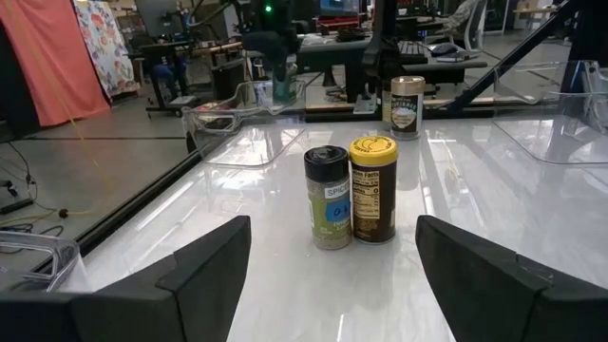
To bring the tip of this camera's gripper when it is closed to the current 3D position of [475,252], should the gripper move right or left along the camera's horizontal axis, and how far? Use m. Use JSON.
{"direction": "right", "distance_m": 0.031}

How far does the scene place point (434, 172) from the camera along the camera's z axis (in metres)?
0.470

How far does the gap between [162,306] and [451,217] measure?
371 millimetres

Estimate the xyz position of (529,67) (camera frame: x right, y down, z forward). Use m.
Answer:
(0.475, -0.226, 0.648)

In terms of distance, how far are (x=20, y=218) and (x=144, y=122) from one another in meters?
2.503

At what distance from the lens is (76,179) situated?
2.926m

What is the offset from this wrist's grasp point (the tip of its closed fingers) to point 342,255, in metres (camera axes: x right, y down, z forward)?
(0.028, 0.068, 0.219)

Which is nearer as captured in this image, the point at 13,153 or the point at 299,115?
the point at 299,115

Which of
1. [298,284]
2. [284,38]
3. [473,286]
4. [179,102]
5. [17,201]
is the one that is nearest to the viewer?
[473,286]

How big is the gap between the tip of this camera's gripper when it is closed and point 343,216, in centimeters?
21.5

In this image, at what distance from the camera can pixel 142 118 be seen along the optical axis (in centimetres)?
474.8

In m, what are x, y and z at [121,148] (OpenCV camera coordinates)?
(-2.167, -0.294, 3.571)

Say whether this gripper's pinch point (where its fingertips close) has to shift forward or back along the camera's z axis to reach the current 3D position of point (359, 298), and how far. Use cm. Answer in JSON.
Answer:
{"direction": "forward", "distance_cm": 16.6}

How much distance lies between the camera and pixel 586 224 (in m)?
0.328

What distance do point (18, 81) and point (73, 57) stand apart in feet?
2.402

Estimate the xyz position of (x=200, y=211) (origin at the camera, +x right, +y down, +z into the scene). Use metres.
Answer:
(-0.150, 0.053, 0.437)

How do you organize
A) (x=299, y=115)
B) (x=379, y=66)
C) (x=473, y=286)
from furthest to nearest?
1. (x=299, y=115)
2. (x=379, y=66)
3. (x=473, y=286)

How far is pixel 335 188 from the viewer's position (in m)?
0.303

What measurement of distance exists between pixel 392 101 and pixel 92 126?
207.33 inches

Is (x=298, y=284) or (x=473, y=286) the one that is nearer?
(x=473, y=286)

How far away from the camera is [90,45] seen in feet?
14.558

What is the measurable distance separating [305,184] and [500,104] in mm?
493

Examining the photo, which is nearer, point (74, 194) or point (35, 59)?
point (74, 194)

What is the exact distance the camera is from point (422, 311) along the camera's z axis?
0.257m

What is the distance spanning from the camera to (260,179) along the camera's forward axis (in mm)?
511

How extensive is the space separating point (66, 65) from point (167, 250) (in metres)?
5.194

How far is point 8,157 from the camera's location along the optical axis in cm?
354.3
